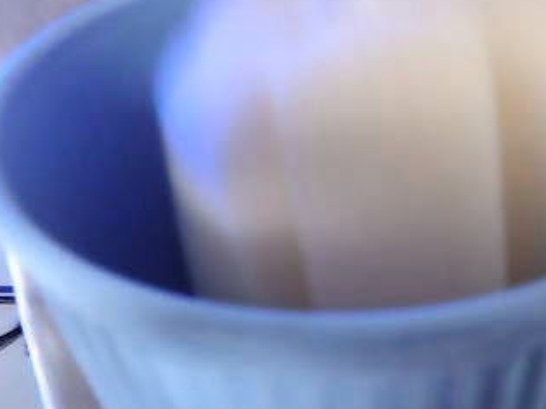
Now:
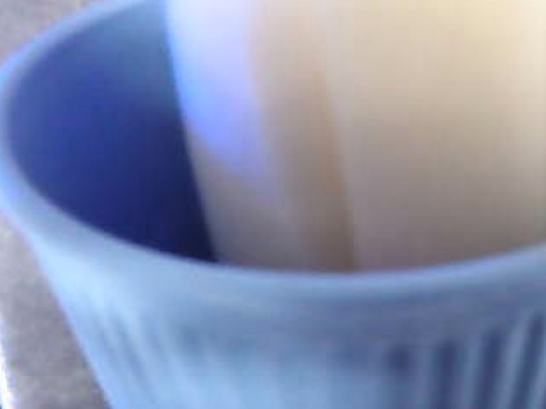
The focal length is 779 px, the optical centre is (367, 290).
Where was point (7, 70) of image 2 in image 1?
moved
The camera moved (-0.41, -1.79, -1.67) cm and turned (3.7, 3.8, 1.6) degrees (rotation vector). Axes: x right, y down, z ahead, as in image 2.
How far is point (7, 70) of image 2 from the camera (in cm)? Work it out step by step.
Match in image 1: it moved, so can't triangulate
Depth by eye ~ 8.4 cm
